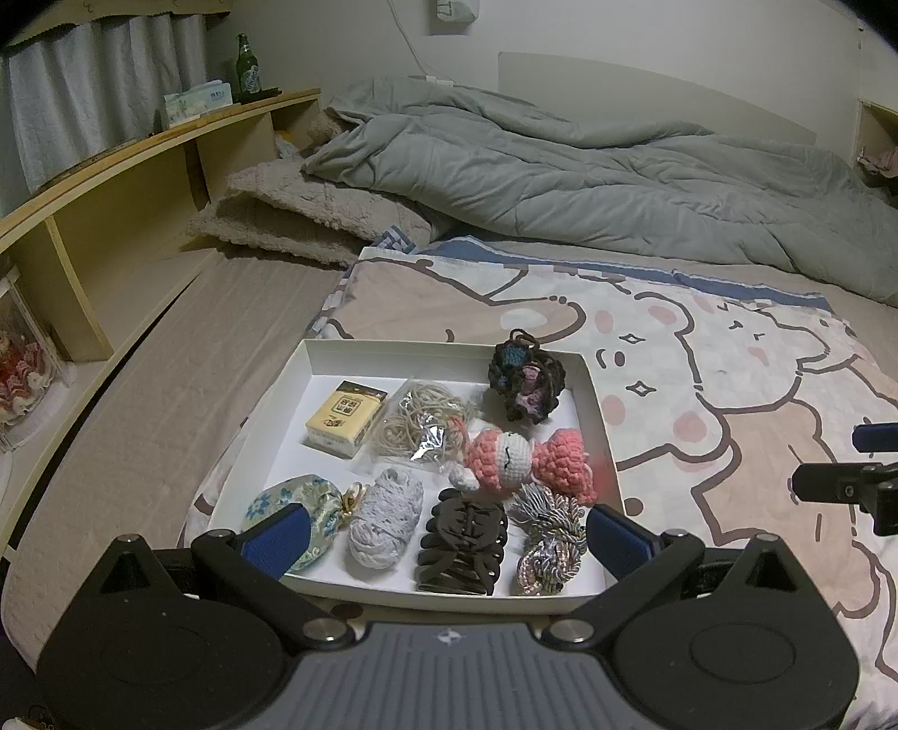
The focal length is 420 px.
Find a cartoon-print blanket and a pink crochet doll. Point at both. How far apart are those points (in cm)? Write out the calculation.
Cartoon-print blanket: pixel (718, 393), depth ≈ 44.9 cm
Pink crochet doll: pixel (500, 460), depth ≈ 33.6 cm
Offset in the image plane ≈ 30.3 cm
Depth offset = 44.9 - 33.6 = 11.3 cm
Total distance = sqrt(offset in the image plane^2 + depth offset^2) = sqrt(30.3^2 + 11.3^2) = 32.3 cm
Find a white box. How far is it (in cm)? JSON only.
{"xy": [275, 455], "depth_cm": 39.1}
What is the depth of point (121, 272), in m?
0.680
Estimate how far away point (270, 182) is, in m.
0.641
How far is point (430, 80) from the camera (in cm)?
84.5
